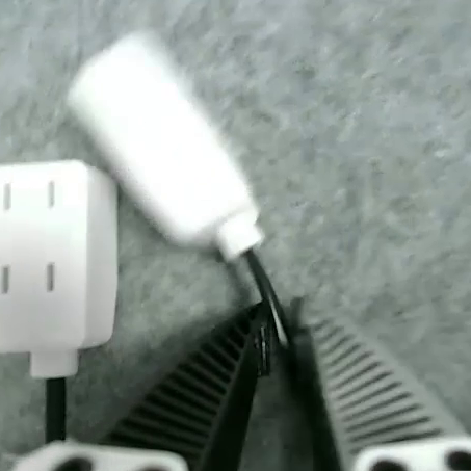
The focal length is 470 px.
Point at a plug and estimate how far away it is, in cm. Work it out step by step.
Position in the image: (48, 270)
Endpoints: (47, 162), (47, 376)
Apparent size = 376 − 162 = 214 px
Real size ≈ 5.5 cm
Depth = focal length × real size ÷ apparent size = 470 × 5.5 ÷ 214 = 12.1 cm
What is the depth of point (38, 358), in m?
0.122
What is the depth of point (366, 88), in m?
0.121
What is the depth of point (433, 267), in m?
0.115
